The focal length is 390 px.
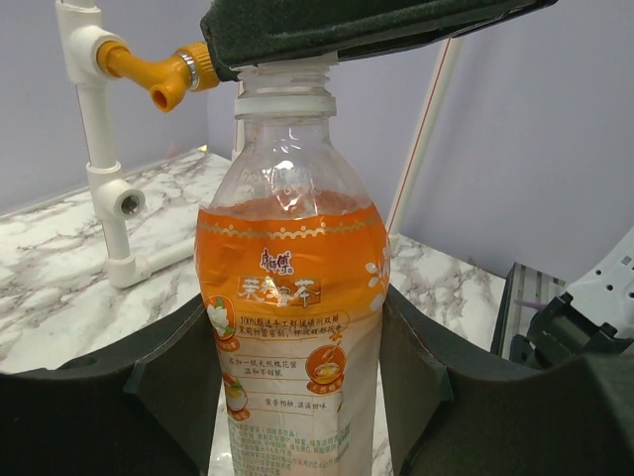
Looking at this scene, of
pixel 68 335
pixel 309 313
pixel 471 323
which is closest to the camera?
pixel 309 313

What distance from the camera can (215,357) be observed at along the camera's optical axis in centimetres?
12.3

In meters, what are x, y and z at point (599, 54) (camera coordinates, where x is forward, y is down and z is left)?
(0.541, -0.266, -0.394)

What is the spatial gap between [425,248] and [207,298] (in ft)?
2.205

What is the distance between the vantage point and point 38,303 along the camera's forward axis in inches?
18.40

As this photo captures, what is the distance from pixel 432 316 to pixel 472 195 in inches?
10.43

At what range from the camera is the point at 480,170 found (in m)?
0.690

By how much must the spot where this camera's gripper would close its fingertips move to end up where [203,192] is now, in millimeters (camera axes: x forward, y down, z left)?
(610, -117, 222)

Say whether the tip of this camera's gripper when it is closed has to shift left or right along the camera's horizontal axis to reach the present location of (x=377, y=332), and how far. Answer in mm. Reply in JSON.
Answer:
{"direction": "right", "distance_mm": 25}

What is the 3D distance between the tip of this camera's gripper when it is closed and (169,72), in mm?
244

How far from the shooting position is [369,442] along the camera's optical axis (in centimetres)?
13.6

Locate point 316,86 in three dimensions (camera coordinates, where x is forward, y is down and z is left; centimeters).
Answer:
(11.1, -4.5, 0.1)

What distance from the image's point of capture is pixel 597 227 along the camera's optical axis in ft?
2.113

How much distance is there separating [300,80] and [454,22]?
4.2 centimetres

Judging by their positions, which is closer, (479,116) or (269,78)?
(269,78)

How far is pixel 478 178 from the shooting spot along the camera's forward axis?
2.290ft

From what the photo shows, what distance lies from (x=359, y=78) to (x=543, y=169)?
0.358 m

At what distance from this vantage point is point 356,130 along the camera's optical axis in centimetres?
76.4

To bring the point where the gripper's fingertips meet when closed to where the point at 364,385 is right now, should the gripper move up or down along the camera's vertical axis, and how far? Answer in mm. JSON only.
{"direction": "down", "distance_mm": 26}

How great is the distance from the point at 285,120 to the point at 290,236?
34 millimetres

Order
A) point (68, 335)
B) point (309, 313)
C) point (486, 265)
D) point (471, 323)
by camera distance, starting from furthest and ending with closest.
point (486, 265)
point (471, 323)
point (68, 335)
point (309, 313)

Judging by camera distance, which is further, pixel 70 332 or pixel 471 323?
pixel 471 323

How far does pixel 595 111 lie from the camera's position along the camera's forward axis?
573mm

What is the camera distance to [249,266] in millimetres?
105

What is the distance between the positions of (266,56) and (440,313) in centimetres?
55.6

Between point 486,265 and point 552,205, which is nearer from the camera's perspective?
point 552,205

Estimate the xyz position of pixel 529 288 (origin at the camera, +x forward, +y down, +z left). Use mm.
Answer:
(689, 81, -374)
